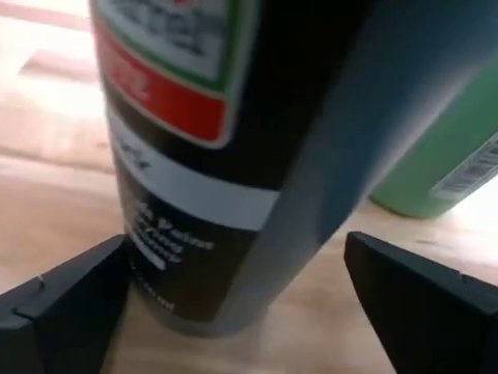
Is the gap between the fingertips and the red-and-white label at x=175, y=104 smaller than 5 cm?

No

